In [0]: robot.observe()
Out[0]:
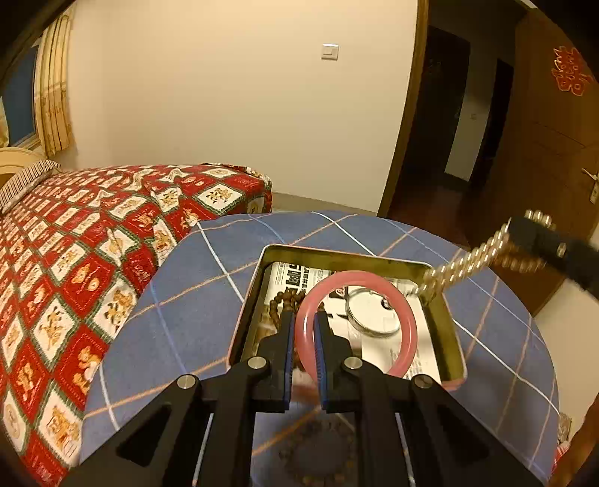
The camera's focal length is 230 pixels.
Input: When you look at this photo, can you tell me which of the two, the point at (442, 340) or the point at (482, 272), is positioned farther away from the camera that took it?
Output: the point at (482, 272)
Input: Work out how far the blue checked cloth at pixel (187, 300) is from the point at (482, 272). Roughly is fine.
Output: about 17 inches
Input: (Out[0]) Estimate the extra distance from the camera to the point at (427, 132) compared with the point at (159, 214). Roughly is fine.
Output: about 74 inches
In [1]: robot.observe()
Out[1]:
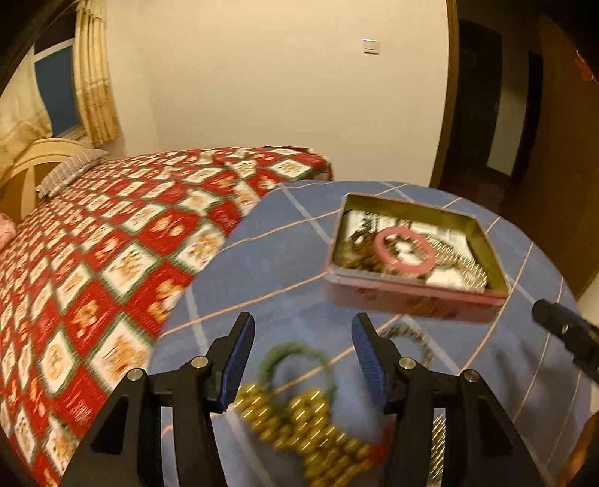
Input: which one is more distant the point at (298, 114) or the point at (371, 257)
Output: the point at (298, 114)
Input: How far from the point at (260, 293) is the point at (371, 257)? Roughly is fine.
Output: about 5 inches
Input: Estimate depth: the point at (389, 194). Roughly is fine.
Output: about 15 inches
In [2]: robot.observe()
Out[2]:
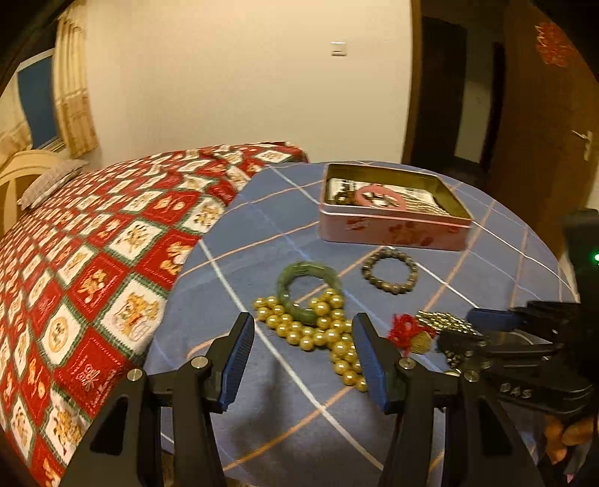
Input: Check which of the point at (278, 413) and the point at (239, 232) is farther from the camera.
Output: the point at (239, 232)
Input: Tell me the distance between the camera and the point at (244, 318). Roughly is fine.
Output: about 4 inches
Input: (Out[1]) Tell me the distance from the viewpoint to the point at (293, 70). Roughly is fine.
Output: about 42 inches
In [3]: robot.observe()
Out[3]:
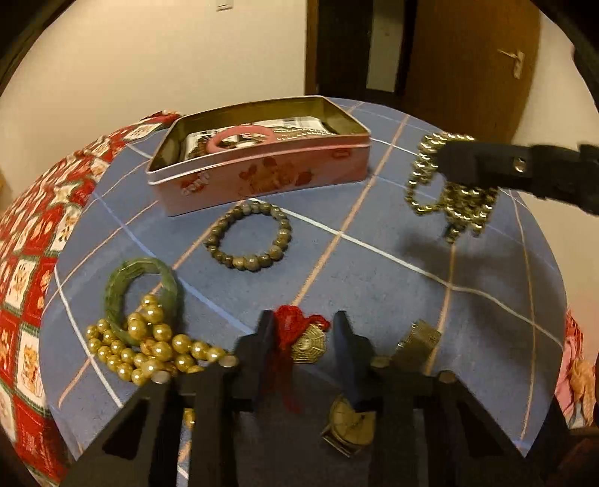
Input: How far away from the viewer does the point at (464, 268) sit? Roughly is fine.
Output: about 6 inches
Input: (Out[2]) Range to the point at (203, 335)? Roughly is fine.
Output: about 7 inches
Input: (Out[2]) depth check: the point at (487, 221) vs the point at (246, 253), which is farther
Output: the point at (487, 221)
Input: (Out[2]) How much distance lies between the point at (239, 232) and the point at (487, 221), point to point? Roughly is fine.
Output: about 16 inches
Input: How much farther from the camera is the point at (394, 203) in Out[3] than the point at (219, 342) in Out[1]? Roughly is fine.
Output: 4 inches
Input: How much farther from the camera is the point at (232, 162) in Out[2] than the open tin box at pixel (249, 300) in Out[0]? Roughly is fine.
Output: 11 inches
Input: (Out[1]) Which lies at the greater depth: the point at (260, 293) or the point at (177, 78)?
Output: the point at (177, 78)
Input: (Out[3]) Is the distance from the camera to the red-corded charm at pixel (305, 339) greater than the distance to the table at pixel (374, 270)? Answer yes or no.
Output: no
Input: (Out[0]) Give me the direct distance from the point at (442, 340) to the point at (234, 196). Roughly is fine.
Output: about 16 inches
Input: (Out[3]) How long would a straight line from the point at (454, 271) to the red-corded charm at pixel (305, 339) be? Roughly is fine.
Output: about 5 inches
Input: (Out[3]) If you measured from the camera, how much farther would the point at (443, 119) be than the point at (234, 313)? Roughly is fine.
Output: about 35 inches
